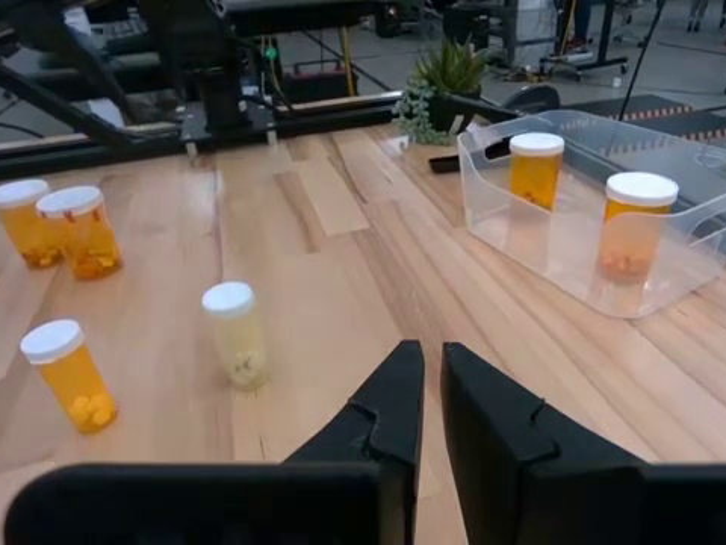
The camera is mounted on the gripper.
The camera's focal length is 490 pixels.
Query: Camera's view: is rightward or leftward the way to push the small pale bottle @ x=230, y=297 so it ends up touching the white cap @ x=55, y=339?
Result: Leftward.
Query: A point further along the ray from the small pale bottle @ x=230, y=297 past the white cap @ x=55, y=339 lies on which side of the white cap @ x=55, y=339, left or right?
Result: Left.
